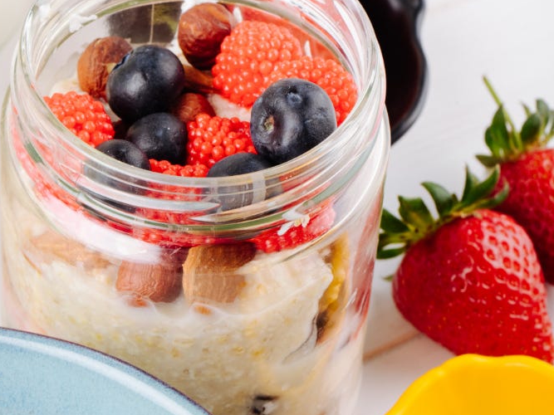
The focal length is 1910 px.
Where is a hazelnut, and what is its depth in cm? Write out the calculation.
Position in the image: (203, 32)
Edge pixels: (193, 65), (213, 2)
Apparent span = √((213 - 193)² + (65 - 2)²) = 66 px
Real span ≈ 1.4 cm
Distance = focal length × real span / apparent span = 1910 × 1.4 / 66 = 40.5 cm
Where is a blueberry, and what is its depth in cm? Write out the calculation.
Position in the image: (291, 119)
Edge pixels: (254, 146), (326, 93)
Apparent span = √((326 - 254)² + (146 - 93)²) = 89 px
Real span ≈ 1.7 cm
Distance = focal length × real span / apparent span = 1910 × 1.7 / 89 = 36.5 cm
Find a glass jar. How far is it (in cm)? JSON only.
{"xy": [200, 229], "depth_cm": 36.0}
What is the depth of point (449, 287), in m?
0.436
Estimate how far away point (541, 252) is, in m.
0.457
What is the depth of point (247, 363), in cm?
37.8
